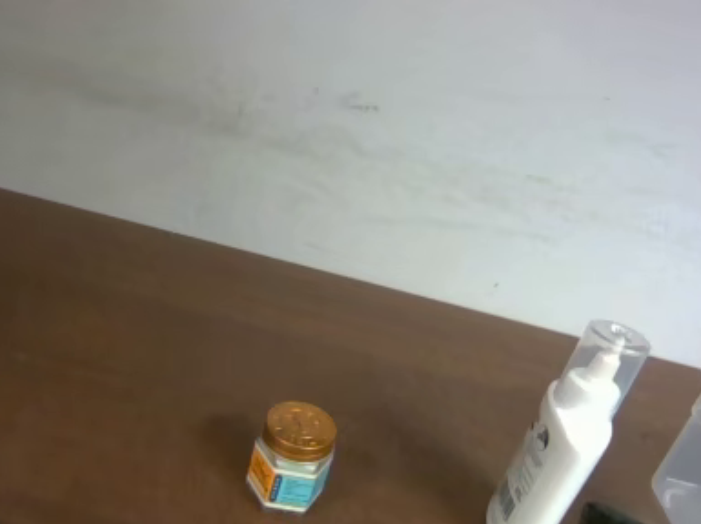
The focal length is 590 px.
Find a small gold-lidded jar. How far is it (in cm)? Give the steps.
Position in the image: (292, 457)
Endpoints: (275, 508), (309, 404)
Apparent size = √((309 - 275)² + (508 - 404)²) = 109 px
Actual size ≈ 5.8 cm
Distance = focal length × actual size / apparent size = 590 × 5.8 / 109 = 31.4 cm
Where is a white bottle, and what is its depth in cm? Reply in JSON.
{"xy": [567, 439], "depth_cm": 28.1}
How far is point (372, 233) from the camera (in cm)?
60.6
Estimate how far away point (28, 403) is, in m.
0.360
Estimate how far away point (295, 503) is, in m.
0.318
